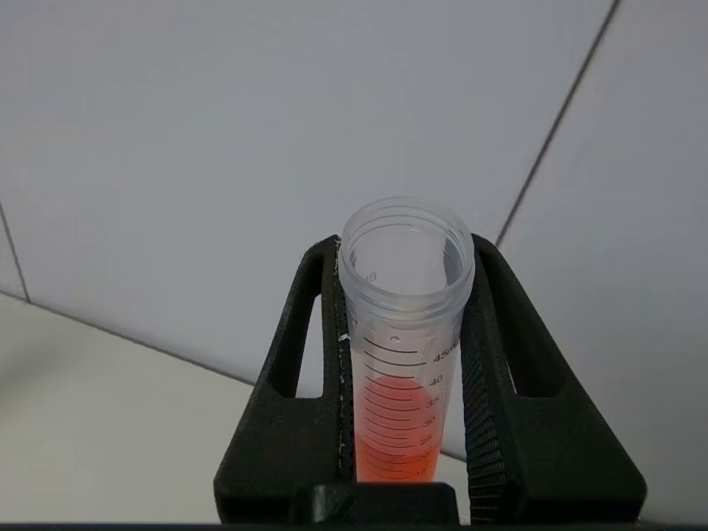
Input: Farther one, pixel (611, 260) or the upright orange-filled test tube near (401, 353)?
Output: Pixel (611, 260)
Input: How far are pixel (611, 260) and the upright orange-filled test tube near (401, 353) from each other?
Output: 24.5 cm
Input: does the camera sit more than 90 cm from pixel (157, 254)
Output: No
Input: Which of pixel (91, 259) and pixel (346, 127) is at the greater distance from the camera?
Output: Pixel (91, 259)
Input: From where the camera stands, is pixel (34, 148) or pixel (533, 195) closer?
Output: Pixel (533, 195)
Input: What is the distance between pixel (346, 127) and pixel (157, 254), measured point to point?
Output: 20.3 cm
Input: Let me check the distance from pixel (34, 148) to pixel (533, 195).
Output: 36.2 cm
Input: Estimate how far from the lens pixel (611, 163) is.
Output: 26.8 cm
